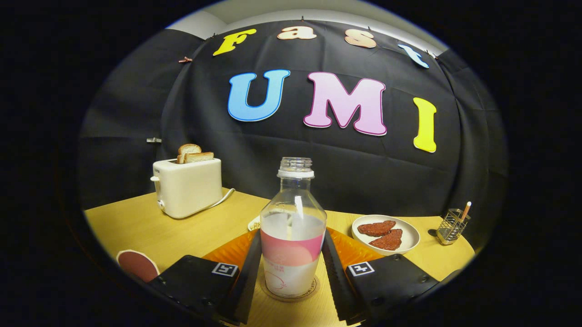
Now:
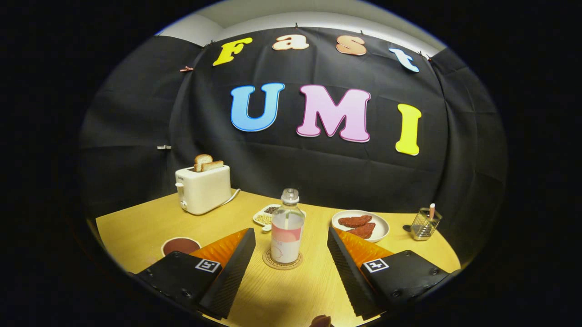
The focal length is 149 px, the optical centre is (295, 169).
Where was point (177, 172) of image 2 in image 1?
[155, 164]
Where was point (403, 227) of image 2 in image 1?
[429, 231]
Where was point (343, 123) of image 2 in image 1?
[358, 113]
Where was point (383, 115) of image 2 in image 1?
[399, 108]
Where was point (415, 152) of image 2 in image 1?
[433, 149]
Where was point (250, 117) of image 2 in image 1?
[249, 105]
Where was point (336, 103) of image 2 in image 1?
[349, 92]
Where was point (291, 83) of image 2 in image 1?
[297, 70]
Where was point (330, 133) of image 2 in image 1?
[343, 124]
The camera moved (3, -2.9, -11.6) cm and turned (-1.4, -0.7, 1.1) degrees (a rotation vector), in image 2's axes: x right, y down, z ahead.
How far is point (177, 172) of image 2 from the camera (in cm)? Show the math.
Match in image 1: (155, 164)
Lens distortion: too large to triangulate
Depth by eye ≈ 39.3 cm
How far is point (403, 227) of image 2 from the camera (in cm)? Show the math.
Match in image 1: (429, 231)
Lens distortion: too large to triangulate
Depth by eye ≈ 38.8 cm
